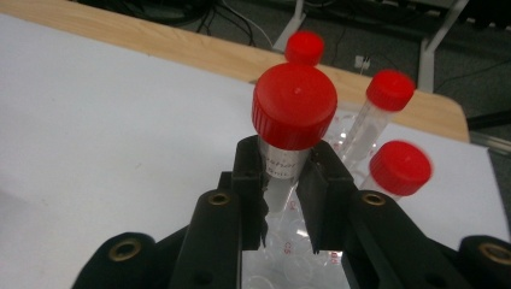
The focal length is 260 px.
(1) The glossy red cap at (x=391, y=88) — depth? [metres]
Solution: about 0.128m
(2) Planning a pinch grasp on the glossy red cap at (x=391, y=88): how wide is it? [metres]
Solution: about 0.020m
